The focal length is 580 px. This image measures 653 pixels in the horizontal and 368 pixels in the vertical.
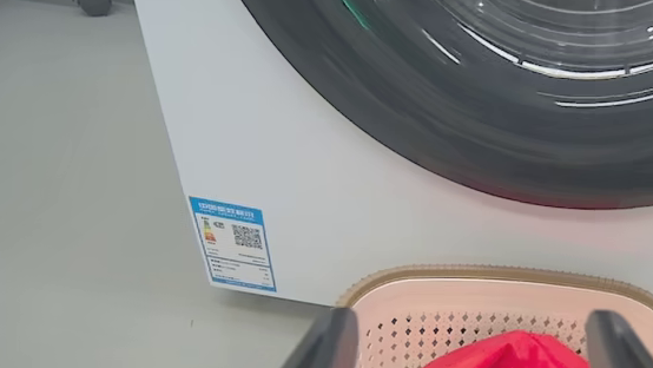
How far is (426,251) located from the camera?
1.429 ft

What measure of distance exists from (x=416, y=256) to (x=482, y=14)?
0.190m

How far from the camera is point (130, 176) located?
2.264 ft

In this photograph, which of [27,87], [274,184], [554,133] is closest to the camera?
[554,133]

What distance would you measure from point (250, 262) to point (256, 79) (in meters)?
0.177

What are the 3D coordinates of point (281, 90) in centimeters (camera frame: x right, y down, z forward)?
(-2.7, -5.9, 39.1)

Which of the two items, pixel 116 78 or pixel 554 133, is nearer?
pixel 554 133

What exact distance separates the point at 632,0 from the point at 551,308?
0.219 metres

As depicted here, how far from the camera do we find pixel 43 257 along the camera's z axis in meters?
0.599

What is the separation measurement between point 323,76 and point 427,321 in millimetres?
188

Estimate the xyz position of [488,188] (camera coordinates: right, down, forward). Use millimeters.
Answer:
(101, 3, 356)

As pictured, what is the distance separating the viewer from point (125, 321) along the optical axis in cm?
53.6

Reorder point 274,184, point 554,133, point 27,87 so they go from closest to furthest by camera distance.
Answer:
point 554,133
point 274,184
point 27,87

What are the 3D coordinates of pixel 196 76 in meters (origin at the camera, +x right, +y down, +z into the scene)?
(-0.080, -0.068, 0.406)

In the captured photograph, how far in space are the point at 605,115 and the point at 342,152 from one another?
0.579 feet

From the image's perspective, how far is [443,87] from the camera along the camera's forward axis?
34.1 cm

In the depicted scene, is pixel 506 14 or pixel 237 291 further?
pixel 237 291

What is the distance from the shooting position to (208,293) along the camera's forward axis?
56.0cm

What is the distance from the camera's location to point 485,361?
367 mm

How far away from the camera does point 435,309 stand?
40.9 centimetres

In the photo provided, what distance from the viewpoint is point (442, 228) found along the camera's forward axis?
41.8 centimetres

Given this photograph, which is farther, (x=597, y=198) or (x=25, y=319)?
(x=25, y=319)

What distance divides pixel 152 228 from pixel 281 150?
0.838 ft
